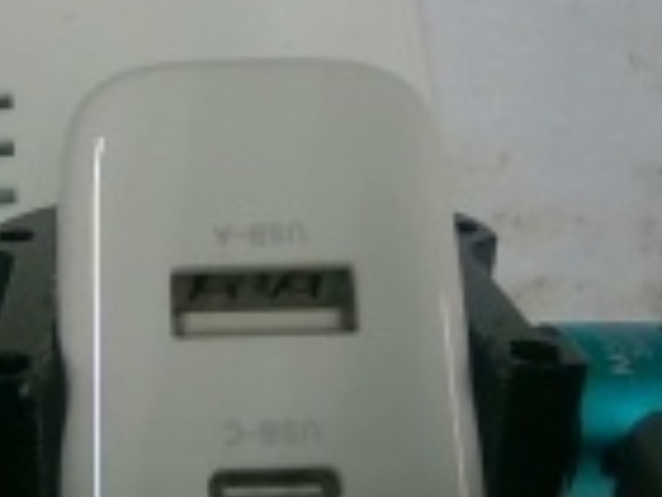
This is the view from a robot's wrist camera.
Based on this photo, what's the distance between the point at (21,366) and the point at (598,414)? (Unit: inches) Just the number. 2.0
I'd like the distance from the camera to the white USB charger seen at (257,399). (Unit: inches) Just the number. 3.5
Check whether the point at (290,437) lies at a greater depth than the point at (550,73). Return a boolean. false
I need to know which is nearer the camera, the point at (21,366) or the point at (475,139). point at (21,366)
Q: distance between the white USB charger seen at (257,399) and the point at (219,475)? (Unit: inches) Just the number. 0.3
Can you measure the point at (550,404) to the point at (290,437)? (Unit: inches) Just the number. 0.8
